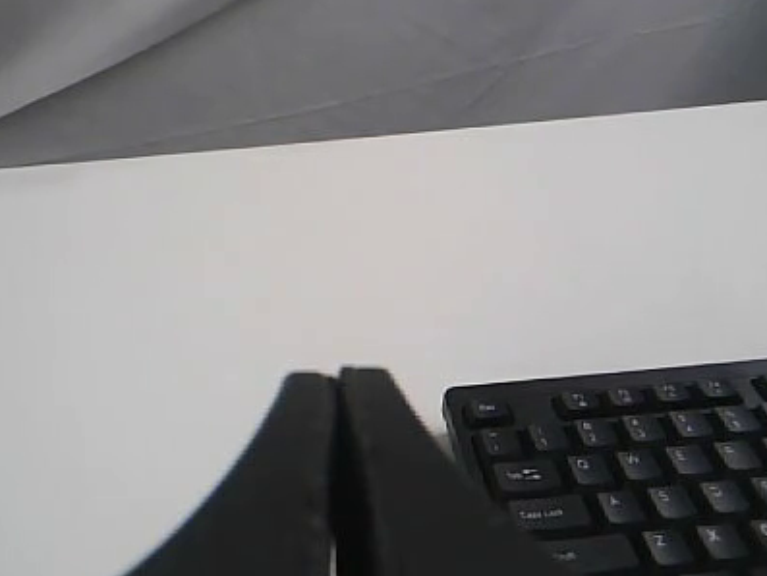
[INFO] the keyboard at <642, 478> axial distance ahead of gripper: 19 cm
[INFO] end effector lateral offset to the keyboard at <642, 478>: right 11 cm
